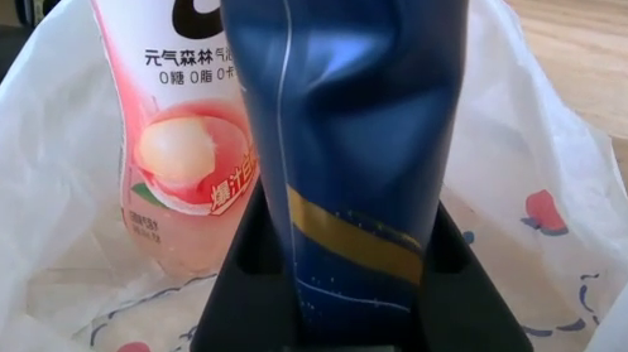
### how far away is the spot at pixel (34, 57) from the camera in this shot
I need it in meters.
Looks like 0.159 meters.

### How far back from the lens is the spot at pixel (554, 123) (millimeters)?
Around 194 millimeters.

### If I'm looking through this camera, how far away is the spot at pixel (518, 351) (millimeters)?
I'd say 66 millimeters.

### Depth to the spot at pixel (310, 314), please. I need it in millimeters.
I'd say 69 millimeters.

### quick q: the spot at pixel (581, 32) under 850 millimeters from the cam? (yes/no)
yes

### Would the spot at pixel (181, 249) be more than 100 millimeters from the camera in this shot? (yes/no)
yes

